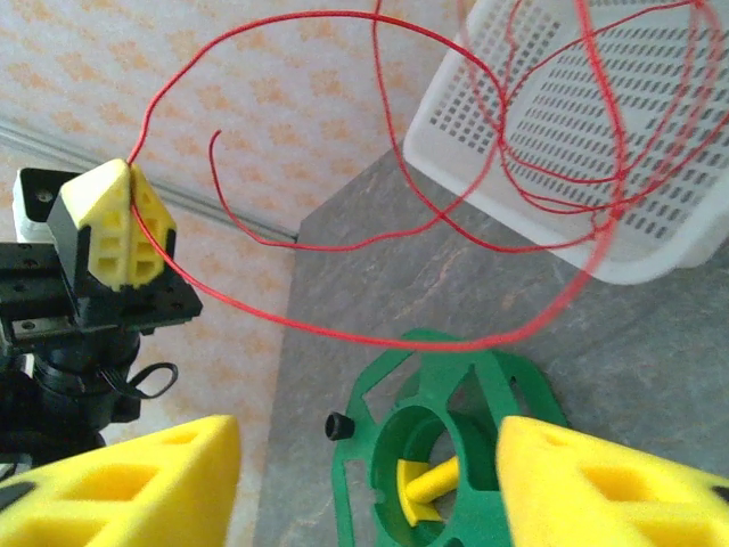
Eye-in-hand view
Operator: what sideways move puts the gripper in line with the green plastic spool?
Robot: Right by 4.9 cm
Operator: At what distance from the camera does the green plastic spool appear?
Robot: 44.8 cm
